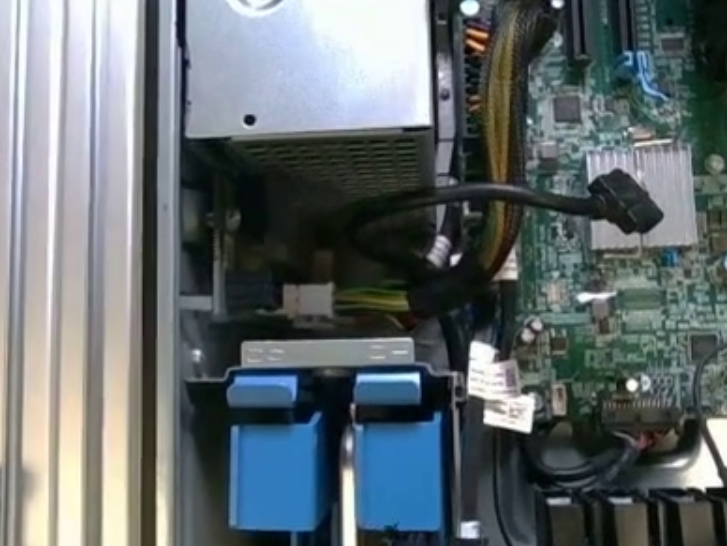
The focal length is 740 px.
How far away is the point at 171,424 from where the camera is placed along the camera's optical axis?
0.581ft

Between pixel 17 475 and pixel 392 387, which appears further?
pixel 17 475

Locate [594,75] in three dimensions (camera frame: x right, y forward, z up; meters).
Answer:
(0.104, 0.329, 0.088)

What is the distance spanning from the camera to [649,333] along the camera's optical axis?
313 millimetres

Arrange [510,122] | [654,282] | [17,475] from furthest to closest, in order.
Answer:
[17,475] → [654,282] → [510,122]

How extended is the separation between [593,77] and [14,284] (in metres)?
0.296

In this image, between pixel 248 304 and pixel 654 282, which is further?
pixel 654 282

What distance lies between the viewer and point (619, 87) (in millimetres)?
327

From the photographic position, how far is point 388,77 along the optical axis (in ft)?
0.606

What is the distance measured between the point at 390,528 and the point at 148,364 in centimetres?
7.2

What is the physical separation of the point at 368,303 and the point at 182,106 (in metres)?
0.095

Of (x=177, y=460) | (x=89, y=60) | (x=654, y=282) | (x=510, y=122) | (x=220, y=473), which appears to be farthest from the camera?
(x=89, y=60)

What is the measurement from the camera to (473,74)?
1.005 ft

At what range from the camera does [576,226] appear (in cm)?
32.2

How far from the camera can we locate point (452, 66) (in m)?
0.346

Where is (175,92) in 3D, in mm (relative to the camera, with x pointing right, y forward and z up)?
(-48, 189, 46)

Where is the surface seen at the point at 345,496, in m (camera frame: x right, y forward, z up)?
(-0.005, 0.190, -0.058)

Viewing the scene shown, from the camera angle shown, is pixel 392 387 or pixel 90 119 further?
pixel 90 119

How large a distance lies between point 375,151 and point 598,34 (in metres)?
0.182

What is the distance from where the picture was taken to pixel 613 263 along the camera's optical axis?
31.8cm

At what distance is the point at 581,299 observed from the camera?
0.317 m

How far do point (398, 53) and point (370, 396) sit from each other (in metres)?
0.086
